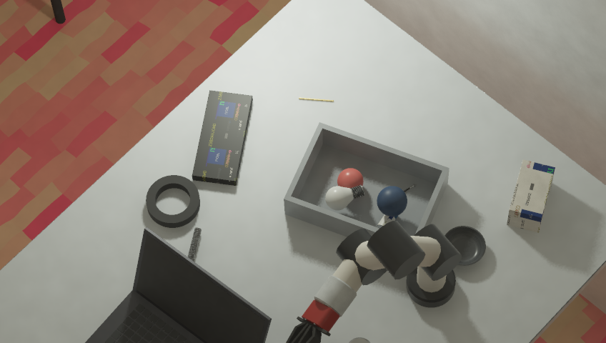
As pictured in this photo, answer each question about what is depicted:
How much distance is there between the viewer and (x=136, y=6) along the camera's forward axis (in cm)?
543.0

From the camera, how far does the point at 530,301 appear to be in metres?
4.088

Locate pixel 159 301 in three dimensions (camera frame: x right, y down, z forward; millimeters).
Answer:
(-302, 273, 4070)

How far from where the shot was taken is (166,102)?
5288 mm

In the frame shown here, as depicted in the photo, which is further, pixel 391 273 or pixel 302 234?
pixel 302 234

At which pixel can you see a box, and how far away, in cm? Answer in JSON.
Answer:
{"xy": [530, 196], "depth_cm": 411.8}

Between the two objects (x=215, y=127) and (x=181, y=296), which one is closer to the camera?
(x=181, y=296)

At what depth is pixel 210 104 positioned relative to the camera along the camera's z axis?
169.10 inches

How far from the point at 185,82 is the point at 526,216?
1.484 meters

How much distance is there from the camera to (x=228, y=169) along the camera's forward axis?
4221 mm

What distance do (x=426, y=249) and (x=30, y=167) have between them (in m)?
1.673

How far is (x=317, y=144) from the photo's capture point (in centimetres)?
421.4

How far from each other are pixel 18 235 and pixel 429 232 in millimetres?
1551

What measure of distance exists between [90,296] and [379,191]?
0.661m

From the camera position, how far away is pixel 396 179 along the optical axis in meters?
4.223

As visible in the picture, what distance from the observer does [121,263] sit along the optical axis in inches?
163.35

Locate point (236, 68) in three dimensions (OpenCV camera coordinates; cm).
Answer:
(-15.0, -23.0, 436.1)
